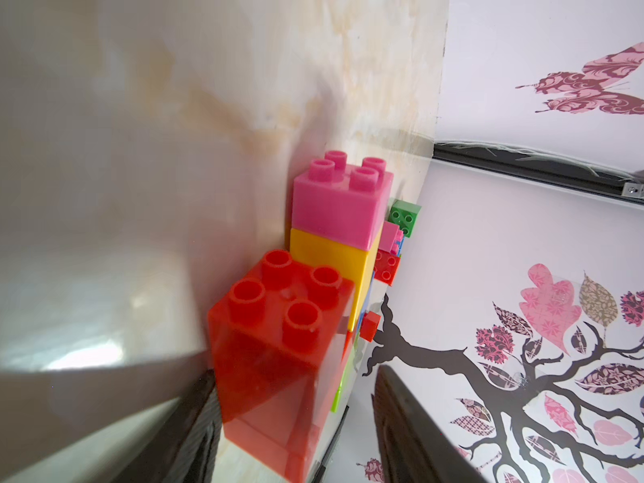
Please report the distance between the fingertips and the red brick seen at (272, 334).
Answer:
3.6 cm
